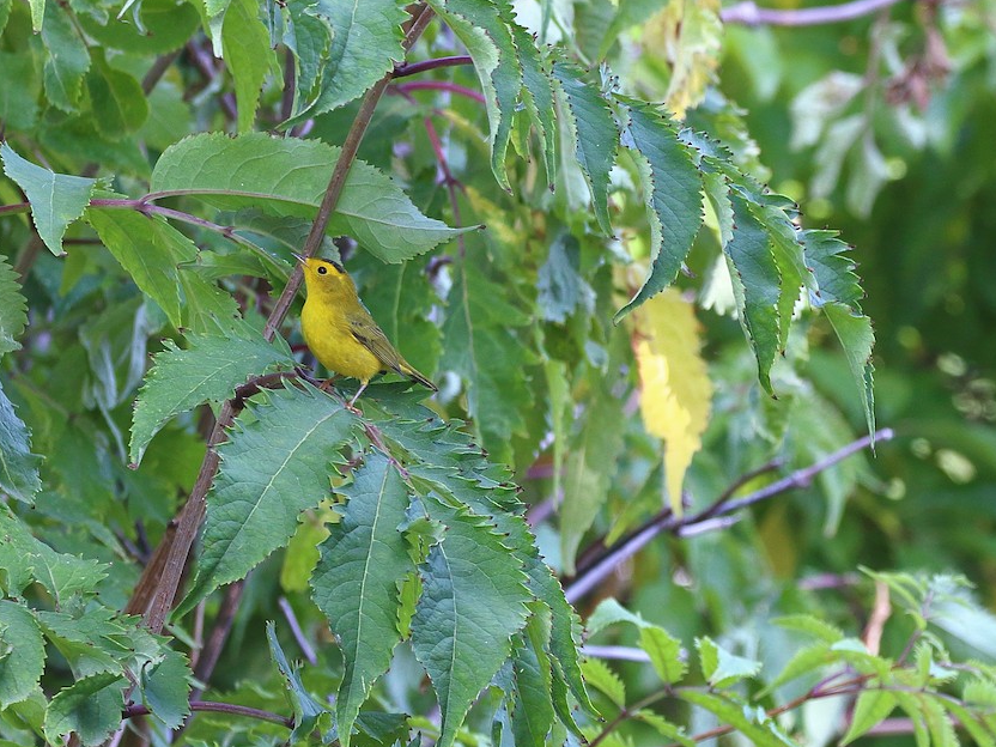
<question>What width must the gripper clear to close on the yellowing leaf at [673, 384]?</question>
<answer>Approx. 39 mm</answer>
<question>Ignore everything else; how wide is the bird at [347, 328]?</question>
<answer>Approx. 38 mm</answer>
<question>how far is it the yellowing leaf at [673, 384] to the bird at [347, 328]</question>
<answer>Approx. 187 mm</answer>
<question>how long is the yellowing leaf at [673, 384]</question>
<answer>Approx. 125 mm</answer>
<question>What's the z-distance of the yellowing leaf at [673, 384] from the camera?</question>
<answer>Approx. 1154 mm</answer>
